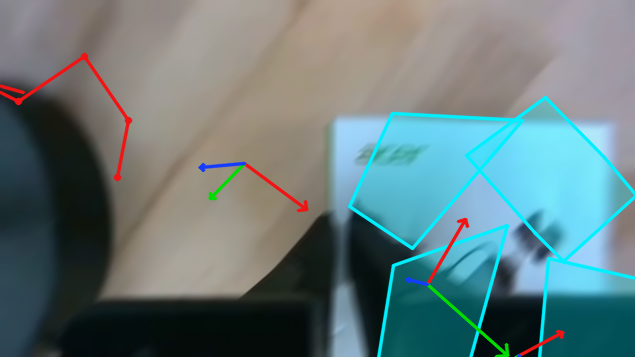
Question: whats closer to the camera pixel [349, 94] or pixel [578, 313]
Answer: Pixel [578, 313] is closer.

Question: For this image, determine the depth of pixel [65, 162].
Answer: Roughly 138mm from the viewpoint.

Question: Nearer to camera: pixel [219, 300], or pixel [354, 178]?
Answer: It looks like pixel [219, 300] is nearer.

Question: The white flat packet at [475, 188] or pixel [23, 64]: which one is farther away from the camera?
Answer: I think pixel [23, 64].

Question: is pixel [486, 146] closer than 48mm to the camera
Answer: no

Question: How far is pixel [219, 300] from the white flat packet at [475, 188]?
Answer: 89mm

